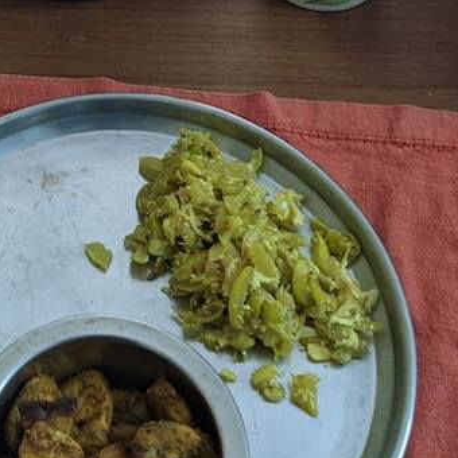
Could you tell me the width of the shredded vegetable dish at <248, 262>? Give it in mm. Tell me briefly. Something like 88 millimeters.
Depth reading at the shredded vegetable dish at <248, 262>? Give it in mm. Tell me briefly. Roughly 663 millimeters.
